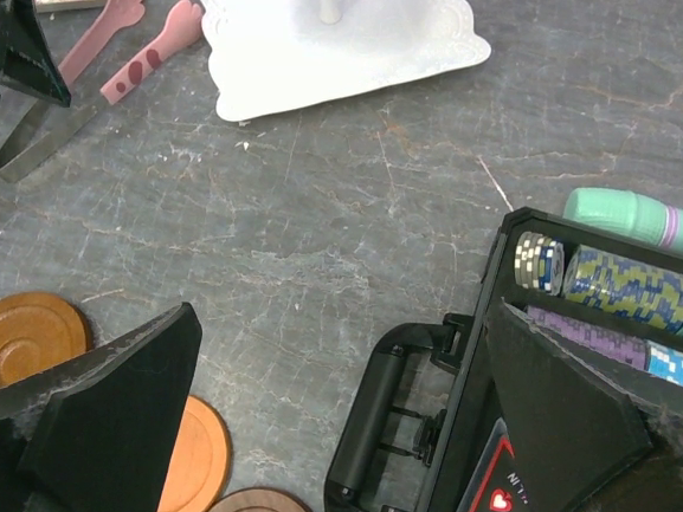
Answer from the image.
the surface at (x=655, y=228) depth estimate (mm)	347
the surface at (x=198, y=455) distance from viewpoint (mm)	342
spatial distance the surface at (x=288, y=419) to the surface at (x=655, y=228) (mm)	285
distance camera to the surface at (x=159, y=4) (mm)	536
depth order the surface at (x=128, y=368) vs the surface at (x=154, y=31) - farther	surface at (x=154, y=31)
